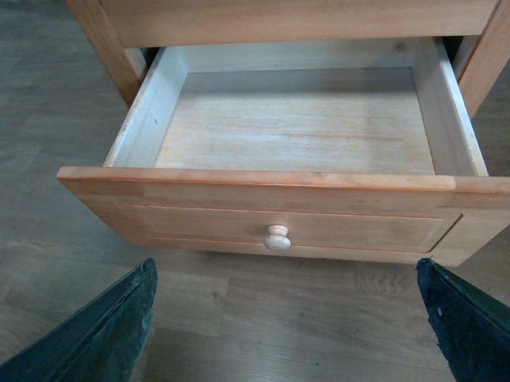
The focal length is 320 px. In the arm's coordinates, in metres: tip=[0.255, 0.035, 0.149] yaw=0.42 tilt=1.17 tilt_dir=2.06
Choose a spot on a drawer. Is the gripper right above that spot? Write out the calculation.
Drawer: at (200, 227)
Where the gripper would land: below the picture
Error right in the picture ≈ -0.087 m
Error up in the picture ≈ 0.119 m
Picture right, in the arm's axes = (cos(yaw), sin(yaw)) = (cos(0.42), sin(0.42)) = (0.913, 0.408)
Picture up, in the arm's axes = (-sin(yaw), cos(yaw)) = (-0.408, 0.913)
Move = error right × picture right + error up × picture up = -0.087 × (0.913, 0.408) + 0.119 × (-0.408, 0.913) = (-0.128, 0.073) m
Target = tip + move = (0.255, 0.035) + (-0.128, 0.073) = (0.127, 0.108) m
Distance to move = √((-0.128)² + 0.073²) = 0.147 m
Lined up (within 0.02 m)? 0.147 ≥ 0.02, so no
